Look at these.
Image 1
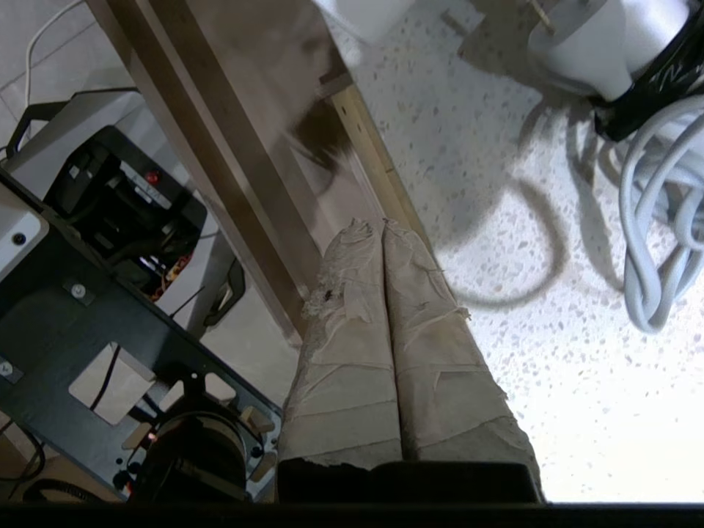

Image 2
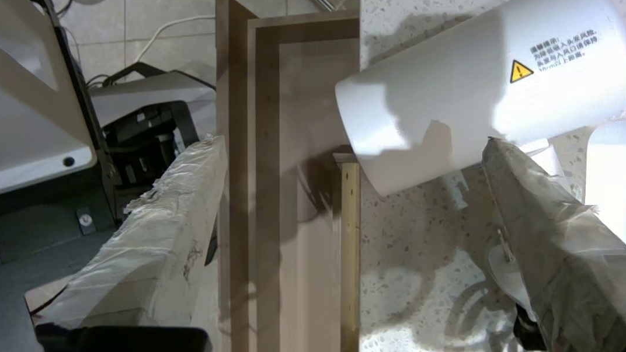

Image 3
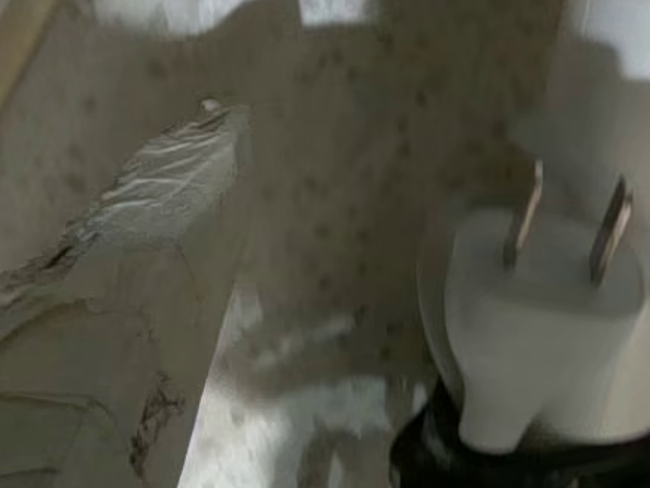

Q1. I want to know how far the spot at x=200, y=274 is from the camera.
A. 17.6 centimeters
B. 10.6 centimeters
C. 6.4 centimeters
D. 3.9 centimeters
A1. B.

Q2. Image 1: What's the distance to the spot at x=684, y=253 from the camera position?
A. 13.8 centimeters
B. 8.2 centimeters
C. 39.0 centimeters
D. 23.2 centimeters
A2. D.

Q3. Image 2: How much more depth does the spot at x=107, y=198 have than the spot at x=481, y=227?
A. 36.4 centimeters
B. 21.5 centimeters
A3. B.

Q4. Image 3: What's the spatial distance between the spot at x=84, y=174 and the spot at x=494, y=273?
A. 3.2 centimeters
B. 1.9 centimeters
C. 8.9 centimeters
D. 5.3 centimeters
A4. C.

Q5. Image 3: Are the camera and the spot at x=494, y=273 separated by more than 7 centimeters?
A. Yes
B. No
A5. A.

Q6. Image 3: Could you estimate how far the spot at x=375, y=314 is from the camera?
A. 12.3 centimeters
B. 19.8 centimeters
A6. B.

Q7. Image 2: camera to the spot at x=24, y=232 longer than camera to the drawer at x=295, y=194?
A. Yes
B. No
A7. B.

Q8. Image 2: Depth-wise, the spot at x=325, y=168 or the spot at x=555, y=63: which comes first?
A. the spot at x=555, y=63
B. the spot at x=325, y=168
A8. A.

